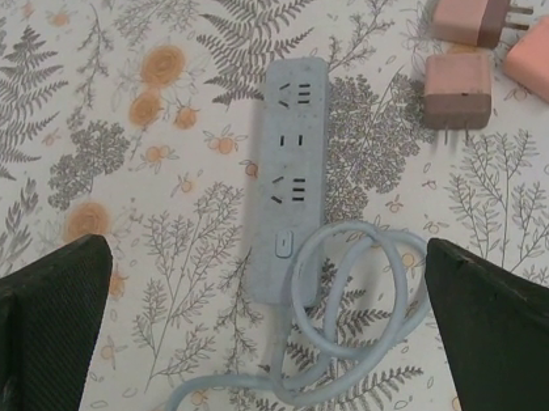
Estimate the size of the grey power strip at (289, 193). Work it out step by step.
Actual size ≈ 17.1 cm
Edge pixels: (281, 303), (301, 59)
Size in the image = √((301 - 281)² + (303 - 59)²) = 245 px
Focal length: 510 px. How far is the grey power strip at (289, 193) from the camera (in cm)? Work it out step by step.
Distance from the camera = focal length · actual size / size in the image = 510 · 17.1 / 245 = 35.6 cm
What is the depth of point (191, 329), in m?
0.356
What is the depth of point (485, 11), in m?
0.343
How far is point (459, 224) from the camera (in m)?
0.330
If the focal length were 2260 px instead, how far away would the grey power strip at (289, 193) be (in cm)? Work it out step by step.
Distance from the camera = focal length · actual size / size in the image = 2260 · 17.1 / 245 = 157.7 cm
